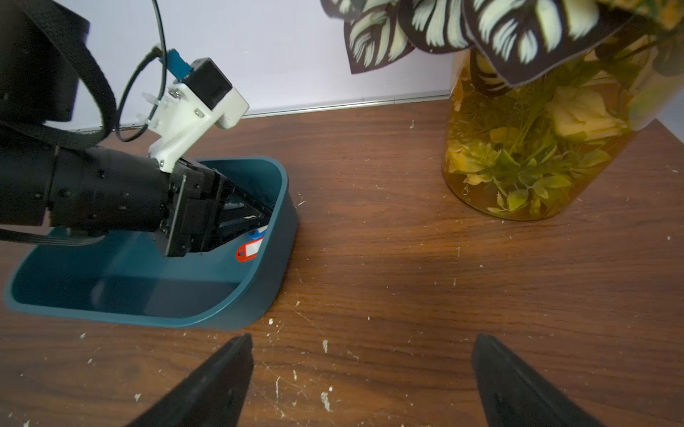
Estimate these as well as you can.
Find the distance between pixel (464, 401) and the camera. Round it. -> Maybe 7 inches.
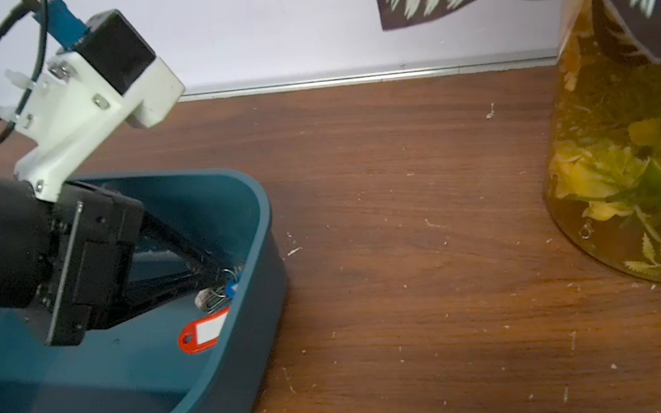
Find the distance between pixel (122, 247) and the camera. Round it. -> Maybe 9 inches.
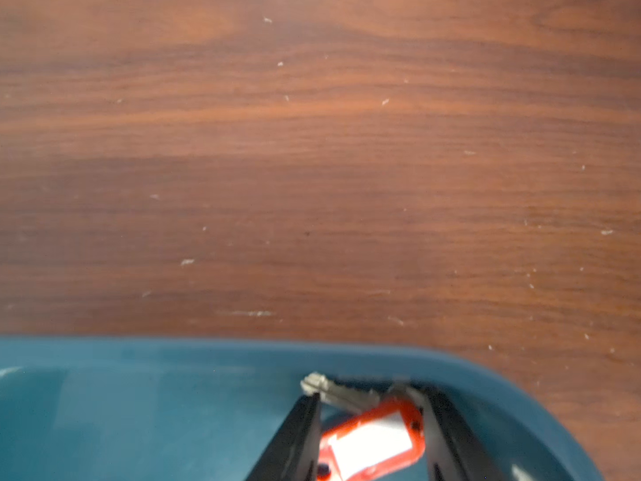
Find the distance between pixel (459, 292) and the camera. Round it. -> Maybe 5 inches.
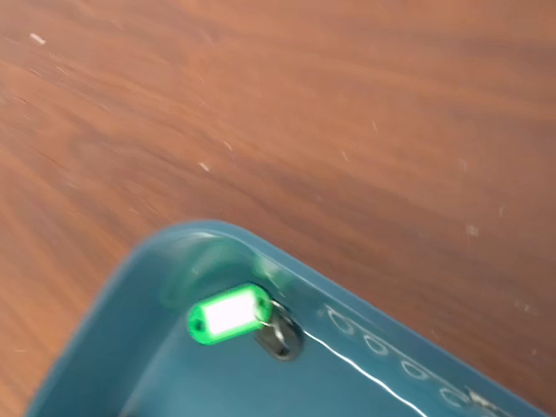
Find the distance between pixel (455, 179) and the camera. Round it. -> Maybe 10 inches.
